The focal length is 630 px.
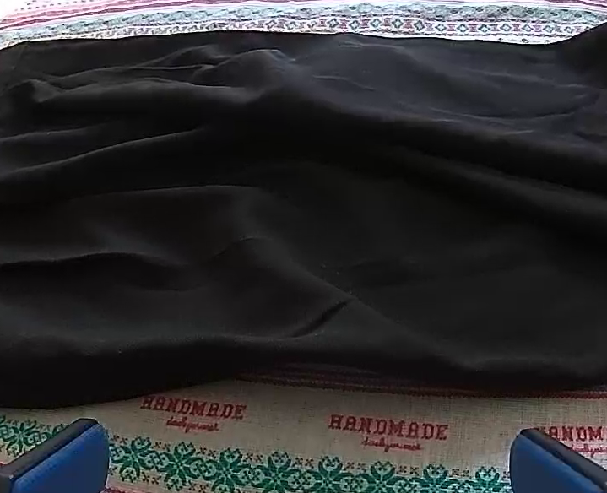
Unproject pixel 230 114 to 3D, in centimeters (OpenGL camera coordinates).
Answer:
(-3.8, 6.9, -32.4)

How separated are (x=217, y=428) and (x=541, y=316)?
0.127 m

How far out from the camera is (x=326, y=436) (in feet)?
0.676

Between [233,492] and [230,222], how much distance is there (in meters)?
0.124

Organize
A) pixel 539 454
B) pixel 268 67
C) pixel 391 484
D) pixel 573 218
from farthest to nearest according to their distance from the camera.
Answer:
1. pixel 268 67
2. pixel 573 218
3. pixel 391 484
4. pixel 539 454

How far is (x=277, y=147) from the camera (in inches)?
12.55

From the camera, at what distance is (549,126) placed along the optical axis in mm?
317

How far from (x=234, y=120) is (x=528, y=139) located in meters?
0.150

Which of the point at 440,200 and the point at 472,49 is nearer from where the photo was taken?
the point at 440,200

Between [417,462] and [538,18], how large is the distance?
0.413 m

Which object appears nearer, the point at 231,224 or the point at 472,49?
the point at 231,224

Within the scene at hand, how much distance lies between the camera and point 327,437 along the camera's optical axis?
20.6cm

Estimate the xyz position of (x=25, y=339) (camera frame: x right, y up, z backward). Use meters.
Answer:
(-0.113, -0.037, -0.236)

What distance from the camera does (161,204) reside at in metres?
0.296

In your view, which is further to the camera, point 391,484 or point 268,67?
point 268,67

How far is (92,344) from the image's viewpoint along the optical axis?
0.227 m

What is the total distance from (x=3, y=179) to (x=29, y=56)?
0.651ft

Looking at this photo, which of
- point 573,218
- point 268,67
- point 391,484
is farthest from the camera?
point 268,67

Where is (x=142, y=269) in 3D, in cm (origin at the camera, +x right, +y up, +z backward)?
(-7.0, -1.0, -26.9)

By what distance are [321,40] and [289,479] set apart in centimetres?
34.0

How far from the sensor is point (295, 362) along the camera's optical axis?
217 millimetres

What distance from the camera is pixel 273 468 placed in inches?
7.85

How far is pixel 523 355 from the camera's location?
0.212 m
